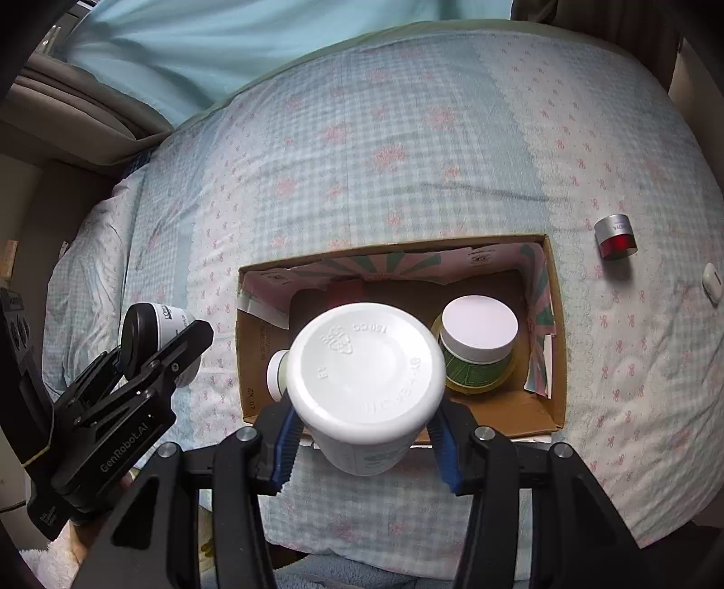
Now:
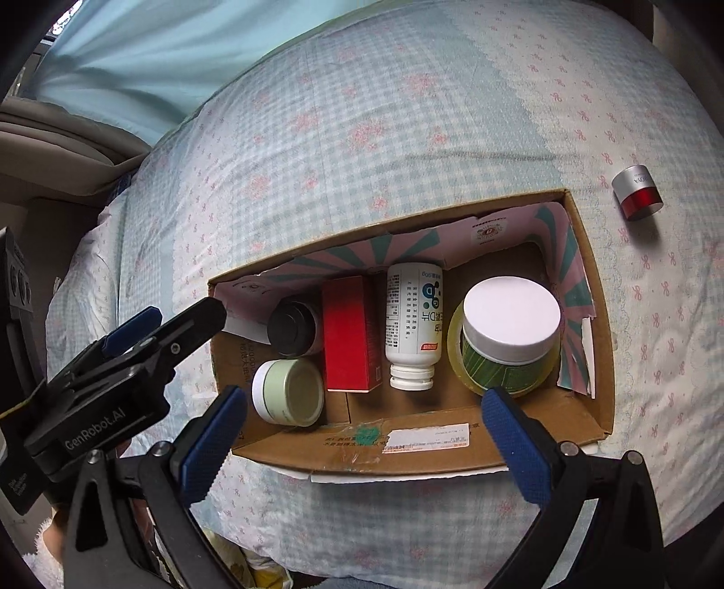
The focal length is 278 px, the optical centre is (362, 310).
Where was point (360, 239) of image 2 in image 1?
[379, 253]
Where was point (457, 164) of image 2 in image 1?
[463, 195]
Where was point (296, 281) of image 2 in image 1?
[317, 278]
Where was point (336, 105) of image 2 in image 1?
[364, 124]
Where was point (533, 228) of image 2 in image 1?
[518, 259]
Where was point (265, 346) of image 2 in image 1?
[283, 331]
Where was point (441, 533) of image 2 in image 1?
[417, 509]
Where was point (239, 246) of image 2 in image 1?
[261, 238]
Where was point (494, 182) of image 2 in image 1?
[492, 215]
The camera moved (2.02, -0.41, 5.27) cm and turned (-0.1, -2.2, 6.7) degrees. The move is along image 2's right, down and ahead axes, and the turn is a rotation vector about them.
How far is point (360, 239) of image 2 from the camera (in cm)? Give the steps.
In image 1: (379, 253)
Lens distortion: small
Without the rotation = (379, 253) rotated by (0.1, 2.2, -6.7) degrees = (383, 250)
Parallax in x = 383 − 360 = 23 px
Pixels from centre = 383 − 362 = 21 px
Depth = (focal length × move right − pixels from centre × move ahead) ÷ parallax = (278 × 2.02 − 21 × 5.27) ÷ 23 = (561.56 − 110.67) ÷ 23 = 450.89 ÷ 23 = 19.6 cm
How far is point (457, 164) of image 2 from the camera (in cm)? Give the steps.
In image 1: (463, 195)
Lens distortion: too large to triangulate
Depth by eye ≈ 24.8 cm
